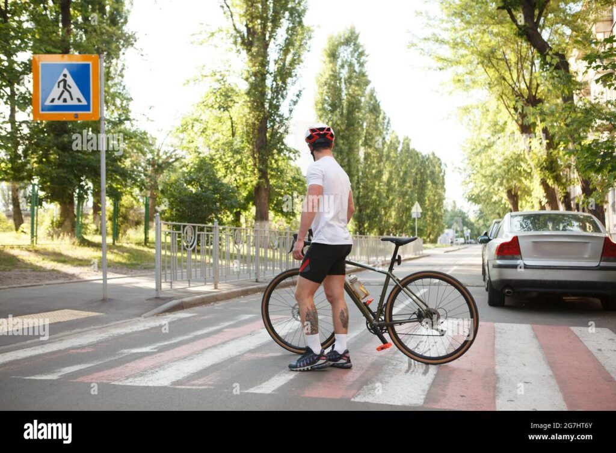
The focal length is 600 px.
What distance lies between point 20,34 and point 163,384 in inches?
392

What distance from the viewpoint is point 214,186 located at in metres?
25.0

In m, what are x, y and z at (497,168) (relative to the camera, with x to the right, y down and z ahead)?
(8.61, -2.62, 27.31)

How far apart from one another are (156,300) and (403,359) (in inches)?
206

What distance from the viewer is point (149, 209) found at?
2648cm

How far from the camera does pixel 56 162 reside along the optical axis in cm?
1905

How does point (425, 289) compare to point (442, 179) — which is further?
point (442, 179)

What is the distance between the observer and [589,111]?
12.3 meters

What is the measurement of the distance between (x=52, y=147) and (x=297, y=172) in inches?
1116

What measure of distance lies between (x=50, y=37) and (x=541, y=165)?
1468 centimetres

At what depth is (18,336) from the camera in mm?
6789

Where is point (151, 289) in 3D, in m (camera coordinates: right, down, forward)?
(-2.98, 1.19, 11.49)

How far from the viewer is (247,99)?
2703cm

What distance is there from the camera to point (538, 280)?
897 centimetres

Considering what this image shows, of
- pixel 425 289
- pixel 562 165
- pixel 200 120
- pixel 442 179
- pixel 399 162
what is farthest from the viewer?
pixel 442 179

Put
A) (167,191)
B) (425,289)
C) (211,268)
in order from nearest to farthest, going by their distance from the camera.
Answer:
(425,289) → (211,268) → (167,191)

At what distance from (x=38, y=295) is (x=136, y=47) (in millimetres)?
13673

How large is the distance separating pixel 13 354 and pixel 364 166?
36903 millimetres

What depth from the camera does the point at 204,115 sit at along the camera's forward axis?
38219mm

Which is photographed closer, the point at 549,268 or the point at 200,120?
the point at 549,268

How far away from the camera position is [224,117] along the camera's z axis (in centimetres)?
3688

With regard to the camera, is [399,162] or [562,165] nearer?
[562,165]

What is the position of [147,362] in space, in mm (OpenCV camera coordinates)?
(-1475, 1246, 5520)
